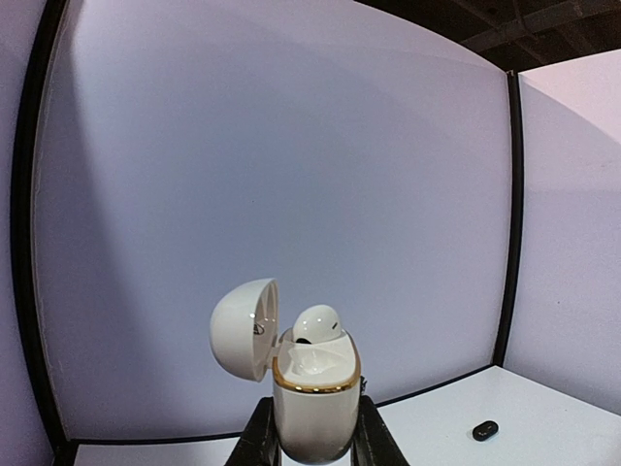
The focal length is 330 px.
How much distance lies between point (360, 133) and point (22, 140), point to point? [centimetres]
63.9 centimeters
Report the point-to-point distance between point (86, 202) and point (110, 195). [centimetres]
4.5 centimeters
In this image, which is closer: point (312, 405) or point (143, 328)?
Point (312, 405)
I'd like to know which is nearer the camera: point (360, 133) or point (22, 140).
Point (22, 140)
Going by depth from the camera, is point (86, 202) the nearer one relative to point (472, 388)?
Yep
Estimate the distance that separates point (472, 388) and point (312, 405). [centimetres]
88.5 centimeters
